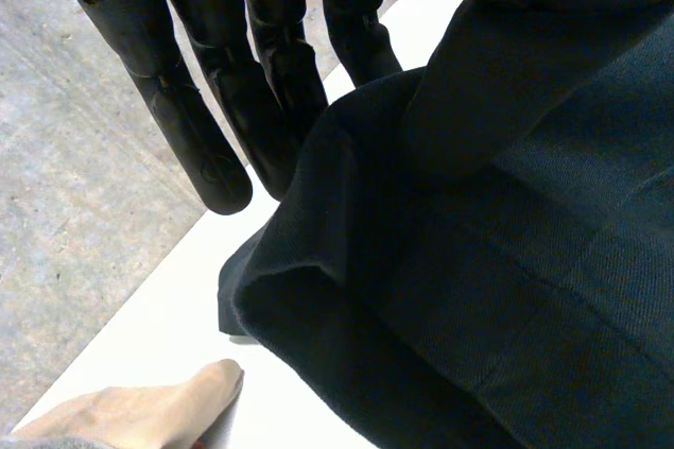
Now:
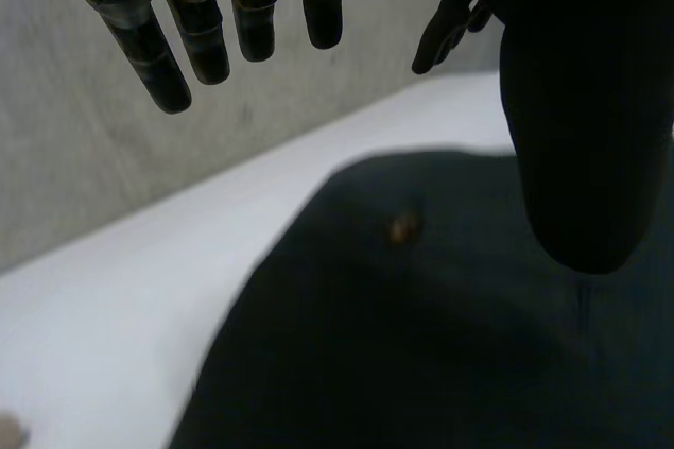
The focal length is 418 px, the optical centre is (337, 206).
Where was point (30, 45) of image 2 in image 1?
[69, 109]
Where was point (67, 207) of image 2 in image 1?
[151, 230]
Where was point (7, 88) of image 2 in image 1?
[69, 152]
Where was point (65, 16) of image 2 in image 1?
[84, 73]
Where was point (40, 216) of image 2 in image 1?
[135, 244]
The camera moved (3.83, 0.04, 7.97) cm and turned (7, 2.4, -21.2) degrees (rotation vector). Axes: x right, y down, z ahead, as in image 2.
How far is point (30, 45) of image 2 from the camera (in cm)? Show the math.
Same point in image 1: (69, 109)
Lens distortion: small
Without the rotation = (69, 109) rotated by (-7, -2.4, 21.2) degrees = (98, 67)
Disparity in x = 98 − 30 = 68 px
Pixels from centre = 98 − 337 = -239 px
Depth = (focal length × move right − pixels from centre × move ahead) / disparity = (418 × 3.83 − (-239) × 7.97) / 68 = (1600.94 − (-1904.83)) / 68 = 3505.77 / 68 = 51.6 cm
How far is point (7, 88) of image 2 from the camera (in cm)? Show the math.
Same point in image 1: (69, 152)
Lens distortion: small
Without the rotation = (69, 152) rotated by (-7, -2.4, 21.2) degrees = (79, 105)
Disparity in x = 79 − 7 = 72 px
Pixels from centre = 79 − 337 = -258 px
Depth = (focal length × move right − pixels from centre × move ahead) / disparity = (418 × 3.83 − (-258) × 7.97) / 72 = (1600.94 − (-2056.26)) / 72 = 3657.2 / 72 = 50.8 cm
